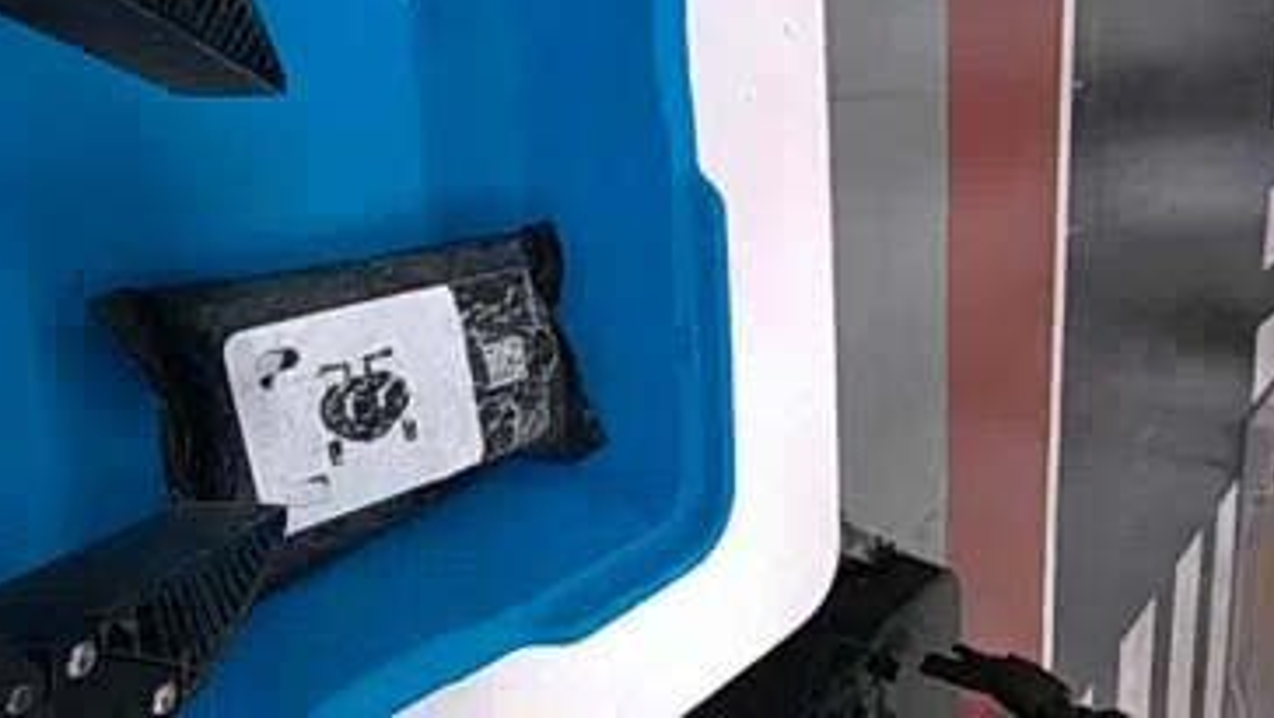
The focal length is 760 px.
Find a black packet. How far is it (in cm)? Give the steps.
Position in the image: (351, 376)
Edges: (167, 446), (573, 354)
Size in pixels = √((573 - 167)² + (446 - 354)²) = 416 px
Actual size ≈ 12.4 cm
Distance = focal length × actual size / size in pixels = 760 × 12.4 / 416 = 22.7 cm
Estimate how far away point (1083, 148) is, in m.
2.808
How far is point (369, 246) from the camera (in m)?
0.248
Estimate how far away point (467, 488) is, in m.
0.261
